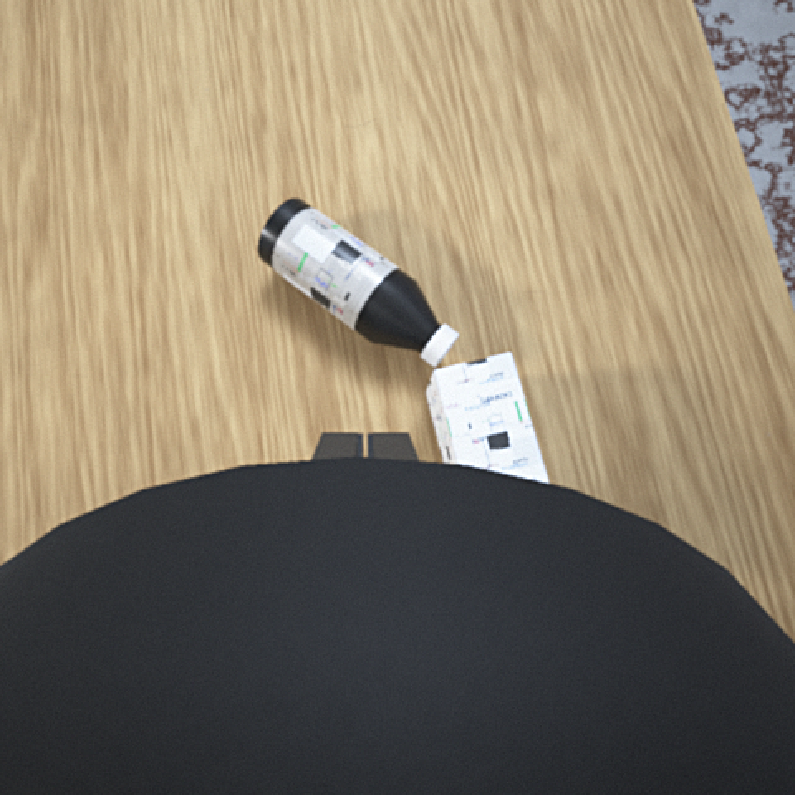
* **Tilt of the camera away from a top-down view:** 8 degrees
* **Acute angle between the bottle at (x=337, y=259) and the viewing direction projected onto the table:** 52 degrees
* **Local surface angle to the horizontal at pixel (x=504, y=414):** 0 degrees
